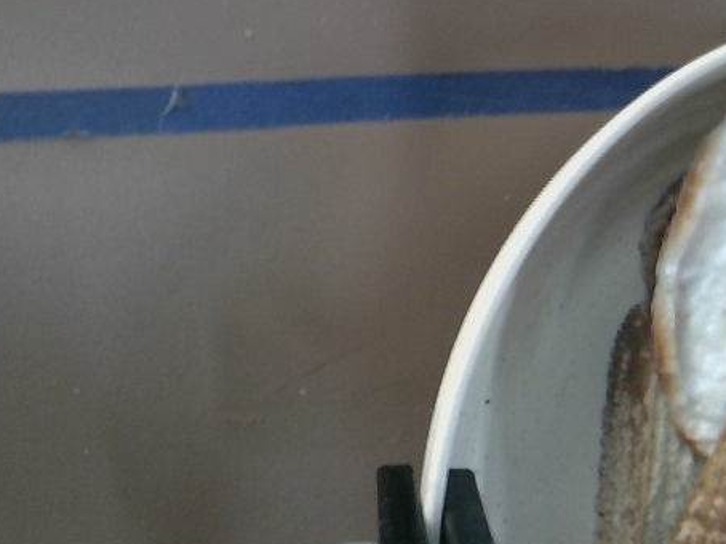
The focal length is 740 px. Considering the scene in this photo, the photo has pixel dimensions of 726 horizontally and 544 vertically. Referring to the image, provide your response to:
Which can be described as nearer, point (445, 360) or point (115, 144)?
point (115, 144)

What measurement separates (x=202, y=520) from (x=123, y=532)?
20mm

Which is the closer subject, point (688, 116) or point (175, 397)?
point (688, 116)

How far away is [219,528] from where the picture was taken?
20.0cm

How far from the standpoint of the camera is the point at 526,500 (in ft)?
0.593

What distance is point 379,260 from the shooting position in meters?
0.191

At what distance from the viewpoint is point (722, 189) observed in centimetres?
16.6

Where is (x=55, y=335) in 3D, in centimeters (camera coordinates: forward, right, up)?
(18.1, -7.5, -1.5)

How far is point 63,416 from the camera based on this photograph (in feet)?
0.610

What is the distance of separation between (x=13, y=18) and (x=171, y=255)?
0.208 ft

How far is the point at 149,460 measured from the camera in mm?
192

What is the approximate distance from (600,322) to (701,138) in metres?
0.050

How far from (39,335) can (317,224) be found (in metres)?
0.072

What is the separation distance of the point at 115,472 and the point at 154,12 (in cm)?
11.4

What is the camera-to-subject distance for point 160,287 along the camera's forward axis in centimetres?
18.3

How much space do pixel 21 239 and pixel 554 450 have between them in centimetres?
13.7

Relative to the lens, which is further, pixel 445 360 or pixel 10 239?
pixel 445 360

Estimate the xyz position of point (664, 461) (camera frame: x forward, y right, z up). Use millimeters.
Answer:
(176, 71, -45)

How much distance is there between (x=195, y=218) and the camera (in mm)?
180

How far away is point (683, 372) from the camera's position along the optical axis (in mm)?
173

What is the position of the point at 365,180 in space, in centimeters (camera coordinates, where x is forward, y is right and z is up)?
(18.6, 0.1, 2.3)
